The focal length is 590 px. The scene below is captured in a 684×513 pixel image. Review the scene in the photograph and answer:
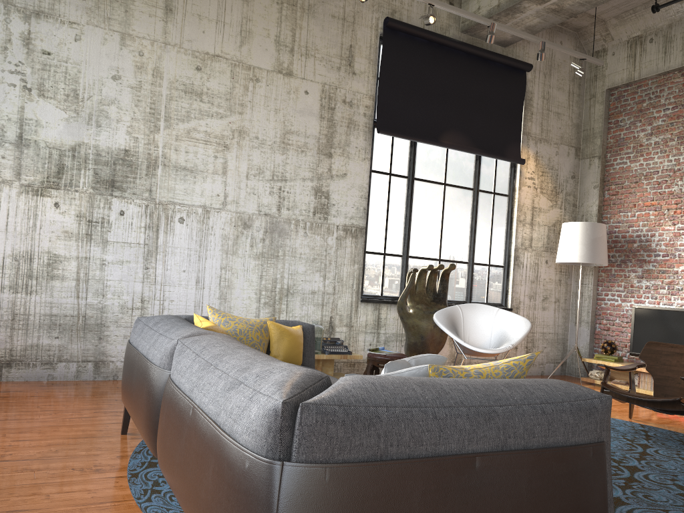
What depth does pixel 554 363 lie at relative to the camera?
29.6 ft

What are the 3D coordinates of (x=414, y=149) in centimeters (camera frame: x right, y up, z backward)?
(95, 165, -779)

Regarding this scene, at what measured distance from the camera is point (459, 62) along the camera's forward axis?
798 centimetres

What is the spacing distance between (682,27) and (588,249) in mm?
3172

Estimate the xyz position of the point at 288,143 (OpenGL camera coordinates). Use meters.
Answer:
(-0.62, 1.54, -6.87)

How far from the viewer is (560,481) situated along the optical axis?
188 cm

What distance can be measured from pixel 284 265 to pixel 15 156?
2907mm

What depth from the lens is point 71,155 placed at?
19.0 ft

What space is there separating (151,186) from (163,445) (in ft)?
13.9

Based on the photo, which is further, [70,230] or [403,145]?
[403,145]

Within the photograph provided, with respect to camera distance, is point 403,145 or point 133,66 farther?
point 403,145

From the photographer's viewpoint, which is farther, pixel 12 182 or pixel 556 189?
pixel 556 189

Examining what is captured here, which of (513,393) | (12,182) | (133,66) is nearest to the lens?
(513,393)

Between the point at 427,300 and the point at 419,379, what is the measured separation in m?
5.45

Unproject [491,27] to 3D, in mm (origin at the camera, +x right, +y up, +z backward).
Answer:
(1737, 2893, -6890)

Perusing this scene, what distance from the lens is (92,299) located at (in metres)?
5.90

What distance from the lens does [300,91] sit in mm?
6929

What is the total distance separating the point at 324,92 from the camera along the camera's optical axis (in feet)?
23.2

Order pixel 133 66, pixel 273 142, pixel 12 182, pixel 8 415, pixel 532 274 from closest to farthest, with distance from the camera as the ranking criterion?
pixel 8 415
pixel 12 182
pixel 133 66
pixel 273 142
pixel 532 274

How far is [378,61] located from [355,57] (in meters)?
0.38

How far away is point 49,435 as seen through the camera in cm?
389

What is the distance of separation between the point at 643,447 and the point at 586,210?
199 inches

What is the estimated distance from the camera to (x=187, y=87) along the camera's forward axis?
20.7ft
